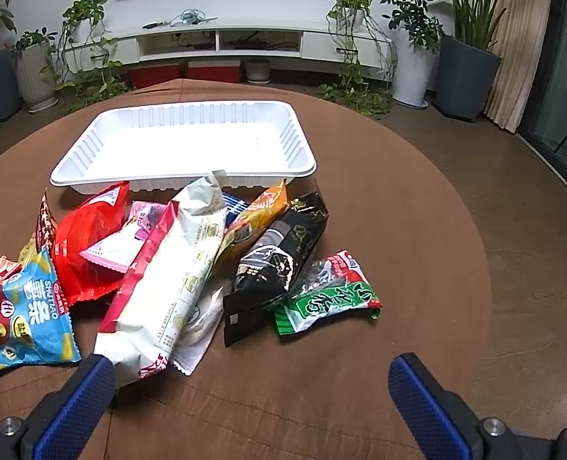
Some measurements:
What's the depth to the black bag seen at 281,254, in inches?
7.6 inches or so.
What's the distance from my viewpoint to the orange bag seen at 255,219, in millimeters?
I'd say 201 millimeters.
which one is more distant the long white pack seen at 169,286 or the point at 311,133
Looks like the point at 311,133.
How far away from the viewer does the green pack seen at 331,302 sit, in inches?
Close to 7.5 inches.
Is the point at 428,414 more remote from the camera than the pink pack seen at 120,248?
no
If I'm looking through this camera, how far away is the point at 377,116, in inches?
Looks like 71.8 inches.
